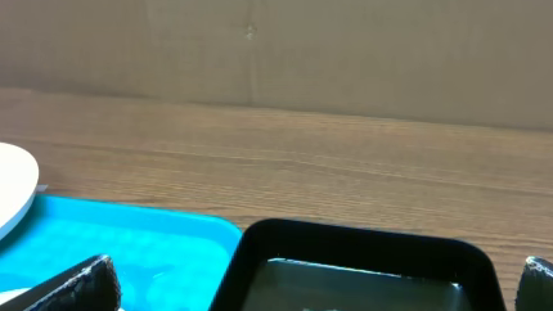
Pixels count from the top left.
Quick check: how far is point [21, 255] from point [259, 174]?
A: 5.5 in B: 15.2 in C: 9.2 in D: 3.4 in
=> C: 9.2 in
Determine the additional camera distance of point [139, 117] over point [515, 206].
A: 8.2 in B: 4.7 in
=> A: 8.2 in
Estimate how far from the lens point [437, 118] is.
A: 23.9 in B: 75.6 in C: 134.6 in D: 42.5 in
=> A: 23.9 in
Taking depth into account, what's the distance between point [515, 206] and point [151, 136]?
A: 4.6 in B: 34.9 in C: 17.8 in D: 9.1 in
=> C: 17.8 in
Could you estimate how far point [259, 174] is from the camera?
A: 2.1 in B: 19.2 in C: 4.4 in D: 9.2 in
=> B: 19.2 in
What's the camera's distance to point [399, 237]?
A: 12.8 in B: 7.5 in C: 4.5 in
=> A: 12.8 in
